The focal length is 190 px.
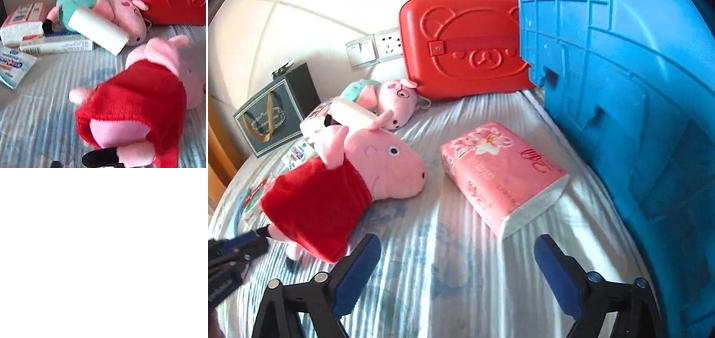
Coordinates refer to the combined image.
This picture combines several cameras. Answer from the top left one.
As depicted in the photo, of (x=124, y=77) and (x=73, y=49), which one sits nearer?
(x=124, y=77)

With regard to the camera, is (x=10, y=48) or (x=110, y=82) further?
(x=10, y=48)

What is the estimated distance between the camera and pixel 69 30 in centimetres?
35.6

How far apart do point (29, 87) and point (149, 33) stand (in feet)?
0.912

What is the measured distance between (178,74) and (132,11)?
218 mm

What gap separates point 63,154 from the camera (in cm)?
20.2

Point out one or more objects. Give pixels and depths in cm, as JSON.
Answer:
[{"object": "red dress", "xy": [136, 108], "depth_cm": 13.2}, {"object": "wipes pack", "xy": [6, 64], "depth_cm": 29.5}, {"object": "white roll", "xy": [102, 24], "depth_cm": 30.8}]

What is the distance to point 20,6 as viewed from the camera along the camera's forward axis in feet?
1.283

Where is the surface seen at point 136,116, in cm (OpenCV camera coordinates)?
(2.3, 2.2, 12.7)

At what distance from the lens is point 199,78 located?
12.24 inches

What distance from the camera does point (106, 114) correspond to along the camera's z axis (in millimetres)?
133

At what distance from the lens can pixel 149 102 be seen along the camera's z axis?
0.452ft

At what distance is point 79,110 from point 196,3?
411 millimetres

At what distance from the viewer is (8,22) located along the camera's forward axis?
1.085ft

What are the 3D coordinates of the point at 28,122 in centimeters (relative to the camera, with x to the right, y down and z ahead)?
(-9.7, 4.8, 23.1)

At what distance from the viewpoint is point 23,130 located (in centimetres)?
22.2

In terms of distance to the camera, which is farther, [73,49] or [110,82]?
[73,49]

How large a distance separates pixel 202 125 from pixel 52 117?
0.208 meters
